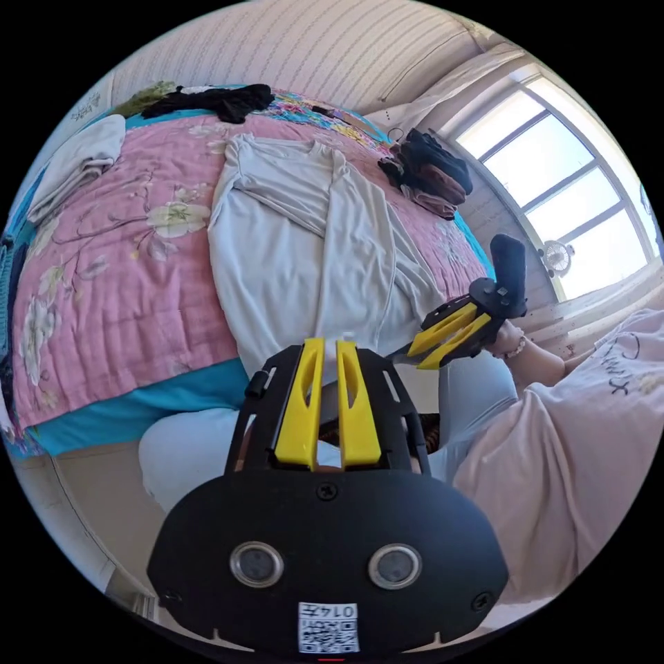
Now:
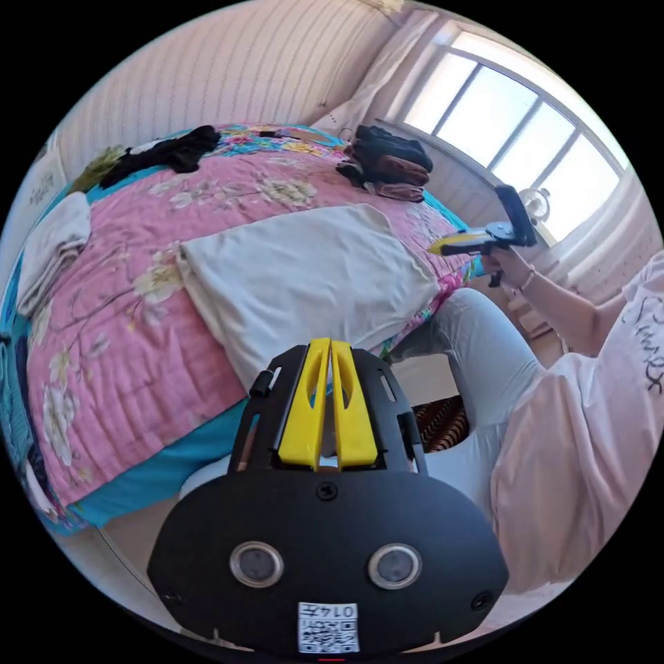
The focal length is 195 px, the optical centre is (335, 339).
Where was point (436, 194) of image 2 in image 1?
[467, 218]
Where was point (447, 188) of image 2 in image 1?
[478, 215]
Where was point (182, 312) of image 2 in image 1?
[190, 254]
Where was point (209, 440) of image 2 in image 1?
[184, 392]
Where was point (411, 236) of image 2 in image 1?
[432, 249]
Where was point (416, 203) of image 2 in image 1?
[446, 220]
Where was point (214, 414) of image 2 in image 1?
[198, 366]
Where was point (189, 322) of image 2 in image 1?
[196, 266]
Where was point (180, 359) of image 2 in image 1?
[176, 301]
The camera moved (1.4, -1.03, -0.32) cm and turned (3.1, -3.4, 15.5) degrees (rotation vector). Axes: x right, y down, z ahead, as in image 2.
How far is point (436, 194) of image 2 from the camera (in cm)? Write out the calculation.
Same point in image 1: (467, 218)
Lens distortion: too large to triangulate
Estimated depth ≈ 140.6 cm
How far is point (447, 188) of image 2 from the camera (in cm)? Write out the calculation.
Same point in image 1: (478, 215)
Lens distortion: too large to triangulate
Estimated depth ≈ 130.2 cm
